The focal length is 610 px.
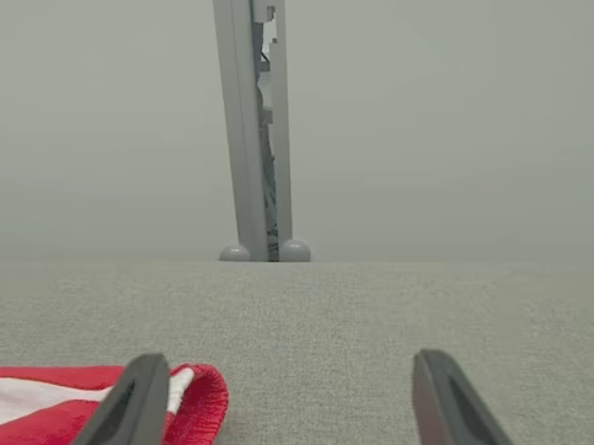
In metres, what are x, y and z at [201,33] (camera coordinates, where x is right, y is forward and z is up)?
(-0.101, 0.661, 0.192)

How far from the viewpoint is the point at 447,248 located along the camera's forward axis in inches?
29.13

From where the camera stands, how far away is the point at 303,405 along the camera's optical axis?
28.3 centimetres

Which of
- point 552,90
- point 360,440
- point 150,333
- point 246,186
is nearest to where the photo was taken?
point 360,440

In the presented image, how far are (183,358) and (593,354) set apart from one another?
0.727ft

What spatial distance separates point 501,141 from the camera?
68.8 cm

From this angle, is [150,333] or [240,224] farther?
[240,224]

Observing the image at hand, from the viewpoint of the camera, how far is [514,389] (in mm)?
294

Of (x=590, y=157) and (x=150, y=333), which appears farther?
(x=590, y=157)

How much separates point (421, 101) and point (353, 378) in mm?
441

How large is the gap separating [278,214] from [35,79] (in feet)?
1.014

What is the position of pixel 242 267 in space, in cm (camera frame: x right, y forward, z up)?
(-4.0, 43.7, -3.3)

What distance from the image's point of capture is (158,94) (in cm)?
68.7

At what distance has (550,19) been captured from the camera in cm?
63.6

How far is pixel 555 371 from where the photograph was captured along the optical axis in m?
0.307

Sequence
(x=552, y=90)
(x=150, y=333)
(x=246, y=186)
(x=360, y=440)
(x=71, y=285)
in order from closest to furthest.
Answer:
(x=360, y=440), (x=150, y=333), (x=71, y=285), (x=552, y=90), (x=246, y=186)

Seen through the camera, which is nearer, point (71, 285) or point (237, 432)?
point (237, 432)

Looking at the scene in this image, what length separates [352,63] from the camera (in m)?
0.670

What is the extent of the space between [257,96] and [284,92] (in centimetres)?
3.1

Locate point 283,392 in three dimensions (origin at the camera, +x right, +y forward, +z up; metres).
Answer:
(-0.007, 0.291, -0.084)

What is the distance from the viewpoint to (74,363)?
319 mm

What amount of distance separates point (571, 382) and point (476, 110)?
1.411 feet

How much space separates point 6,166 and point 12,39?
0.146 metres
